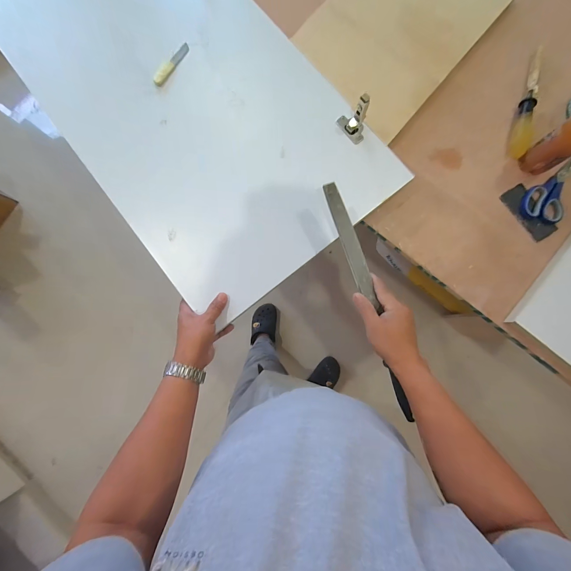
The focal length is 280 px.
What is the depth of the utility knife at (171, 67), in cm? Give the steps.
Edge pixels: (187, 43), (155, 85)
Physical size across the line of sight ≈ 10.4 cm
Apparent size = √((187 − 155)² + (85 − 43)²) = 53 px
Depth = focal length × physical size / apparent size = 280 × 10.4 / 53 = 54.9 cm
